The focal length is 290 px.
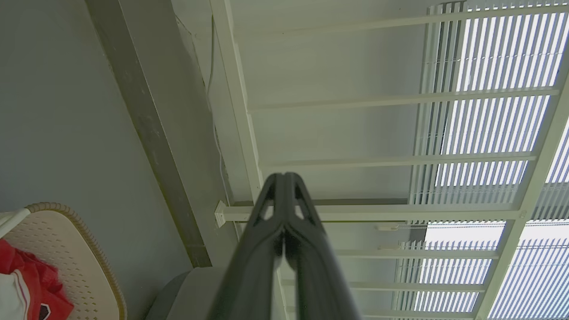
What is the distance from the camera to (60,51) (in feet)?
1.69

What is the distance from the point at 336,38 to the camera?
915mm

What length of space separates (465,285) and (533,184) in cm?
55.7

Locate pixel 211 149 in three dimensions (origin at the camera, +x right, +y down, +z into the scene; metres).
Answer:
(-0.258, -0.038, 1.022)

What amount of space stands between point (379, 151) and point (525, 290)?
1005 millimetres

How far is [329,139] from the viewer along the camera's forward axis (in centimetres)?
110.5

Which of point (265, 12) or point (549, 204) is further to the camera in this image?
point (549, 204)

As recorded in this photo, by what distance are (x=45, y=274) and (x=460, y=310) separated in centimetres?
156.2

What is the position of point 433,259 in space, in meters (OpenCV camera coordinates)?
(0.593, 0.396, 1.168)

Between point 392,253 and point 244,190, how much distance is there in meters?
0.64

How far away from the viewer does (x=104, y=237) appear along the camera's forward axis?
0.60m

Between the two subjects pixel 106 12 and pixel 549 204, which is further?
pixel 549 204

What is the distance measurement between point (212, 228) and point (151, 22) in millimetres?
650

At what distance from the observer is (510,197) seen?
3.304 feet

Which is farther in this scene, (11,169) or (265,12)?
(265,12)

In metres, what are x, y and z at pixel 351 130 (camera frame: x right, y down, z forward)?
(0.243, -0.108, 1.076)

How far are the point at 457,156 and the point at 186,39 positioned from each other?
2.855 feet

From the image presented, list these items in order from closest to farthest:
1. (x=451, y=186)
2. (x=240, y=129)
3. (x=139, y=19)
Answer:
(x=139, y=19) → (x=240, y=129) → (x=451, y=186)

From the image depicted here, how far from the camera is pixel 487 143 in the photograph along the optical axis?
2.934ft

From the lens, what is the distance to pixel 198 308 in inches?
25.59

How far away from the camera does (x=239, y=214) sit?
3.405 ft

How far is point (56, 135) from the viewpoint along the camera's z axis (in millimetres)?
501

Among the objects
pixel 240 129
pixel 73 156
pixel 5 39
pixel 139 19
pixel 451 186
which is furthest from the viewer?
pixel 451 186
